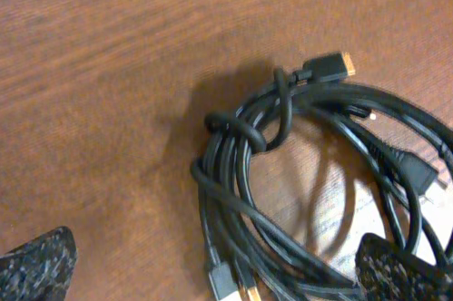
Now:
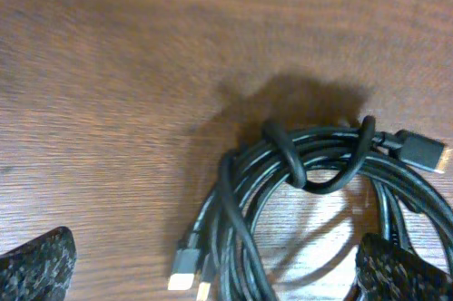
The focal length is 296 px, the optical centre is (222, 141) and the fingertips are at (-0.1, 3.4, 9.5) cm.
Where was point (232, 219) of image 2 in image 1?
[229, 204]
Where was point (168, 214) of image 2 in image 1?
[181, 250]
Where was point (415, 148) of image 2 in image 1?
[322, 66]
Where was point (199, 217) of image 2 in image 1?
[207, 232]
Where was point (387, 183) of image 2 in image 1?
[327, 106]
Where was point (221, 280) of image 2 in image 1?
[262, 274]
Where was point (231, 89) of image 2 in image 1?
[167, 116]
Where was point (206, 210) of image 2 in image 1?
[209, 222]
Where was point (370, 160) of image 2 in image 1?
[299, 95]
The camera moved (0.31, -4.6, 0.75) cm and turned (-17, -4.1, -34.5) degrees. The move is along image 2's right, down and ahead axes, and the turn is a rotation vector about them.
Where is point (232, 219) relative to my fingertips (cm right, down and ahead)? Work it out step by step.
In image 1: (229, 204)
Lens distortion: small
With the camera's turn undone = (229, 204) rotated by (17, 4.1, 34.5) degrees = (238, 120)
Shift in y = 120 - 219 = -99 px
Pixels from centre = 120 - 141 = -21 px
Depth = (focal length * move down - pixels from centre * move ahead) / shift = (296 * (-4.6) - (-21) * 0.75) / (-99) = (-1361.6 - (-15.75)) / (-99) = -1345.85 / (-99) = 13.6 cm
Right of the camera = (x - centre x) * depth / focal length = (232 - 222) * 13.6 / 296 = 0.5 cm
Down from the camera = (y - centre y) * depth / focal length = (219 - 141) * 13.6 / 296 = 3.6 cm
Offset = (right, down, depth) - fingertips = (0.5, 3.6, 13.6) - (-0.1, 3.4, 9.5) = (0.6, 0.2, 4.1) cm
Is that point where the fingertips would close? no
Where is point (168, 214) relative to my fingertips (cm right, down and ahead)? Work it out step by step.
In image 1: (181, 250)
Lens distortion: small
With the camera's turn undone = (181, 250) rotated by (17, 4.1, 34.5) degrees = (176, 129)
Shift in y = 129 - 214 = -85 px
Pixels from centre = 129 - 141 = -12 px
Depth = (focal length * move down - pixels from centre * move ahead) / shift = (296 * (-4.6) - (-12) * 0.75) / (-85) = (-1361.6 - (-9)) / (-85) = -1352.6 / (-85) = 15.9 cm
Right of the camera = (x - centre x) * depth / focal length = (168 - 222) * 15.9 / 296 = -2.9 cm
Down from the camera = (y - centre y) * depth / focal length = (214 - 141) * 15.9 / 296 = 3.9 cm
Offset = (right, down, depth) - fingertips = (-2.9, 3.9, 15.9) - (-0.1, 3.4, 9.5) = (-2.8, 0.5, 6.4) cm
Is that point where the fingertips would close? no
